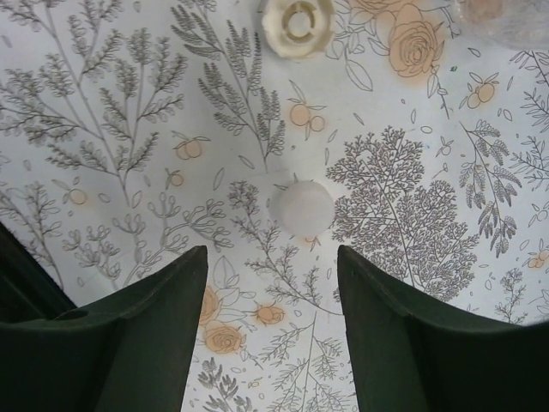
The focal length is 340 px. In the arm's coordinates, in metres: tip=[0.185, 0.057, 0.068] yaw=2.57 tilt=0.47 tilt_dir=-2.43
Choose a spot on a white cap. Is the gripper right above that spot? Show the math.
White cap: at (305, 209)
Where the gripper would land: (259, 203)
Offset right in the picture: about 0.028 m
Offset up in the picture: about -0.005 m
Picture right, in the arm's axes = (cos(yaw), sin(yaw)) = (cos(2.57), sin(2.57)) = (-0.841, 0.541)
Picture up, in the arm's axes = (-sin(yaw), cos(yaw)) = (-0.541, -0.841)
Move = offset right * picture right + offset up * picture up = 0.028 * (-0.841, 0.541) + (-0.005) * (-0.541, -0.841) = (-0.021, 0.019) m
New position = tip + move = (0.185, 0.057) + (-0.021, 0.019) = (0.164, 0.076) m
Length of the move = sqrt((-0.021)^2 + 0.019^2) = 0.028 m
Lined up (within 0.02 m)? 0.028 >= 0.02, so no
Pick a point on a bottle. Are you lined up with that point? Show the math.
Bottle: at (515, 23)
Where the gripper would land: (259, 203)
Offset right in the picture: about 0.136 m
Offset up in the picture: about 0.095 m
Picture right, in the arm's axes = (cos(yaw), sin(yaw)) = (cos(2.57), sin(2.57)) = (-0.841, 0.541)
Picture up, in the arm's axes = (-sin(yaw), cos(yaw)) = (-0.541, -0.841)
Move = offset right * picture right + offset up * picture up = 0.136 * (-0.841, 0.541) + 0.095 * (-0.541, -0.841) = (-0.166, -0.006) m
New position = tip + move = (0.185, 0.057) + (-0.166, -0.006) = (0.019, 0.051) m
Length of the move = sqrt((-0.166)^2 + (-0.006)^2) = 0.166 m
Lined up (within 0.02 m)? 0.166 >= 0.02, so no
